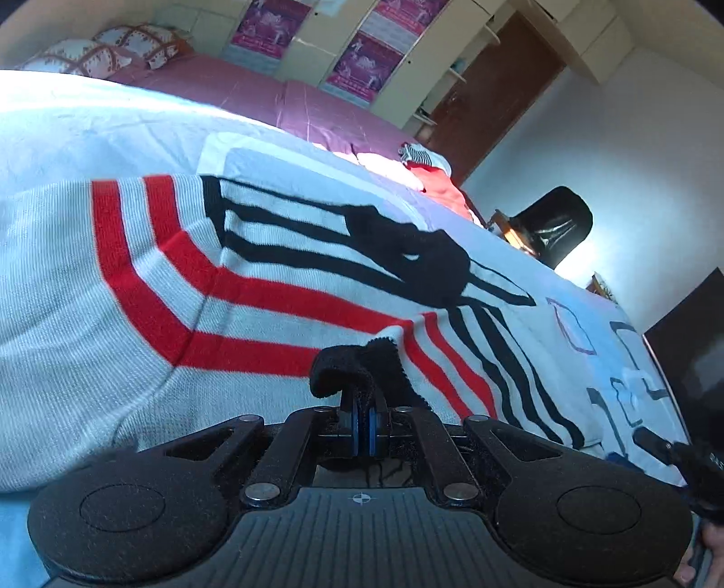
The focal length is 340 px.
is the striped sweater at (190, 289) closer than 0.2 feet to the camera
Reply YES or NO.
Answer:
NO
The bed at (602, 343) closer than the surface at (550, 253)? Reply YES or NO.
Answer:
YES
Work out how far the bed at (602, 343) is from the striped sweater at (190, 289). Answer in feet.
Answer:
2.3 feet
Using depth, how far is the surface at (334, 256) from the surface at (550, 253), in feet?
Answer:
9.3 feet
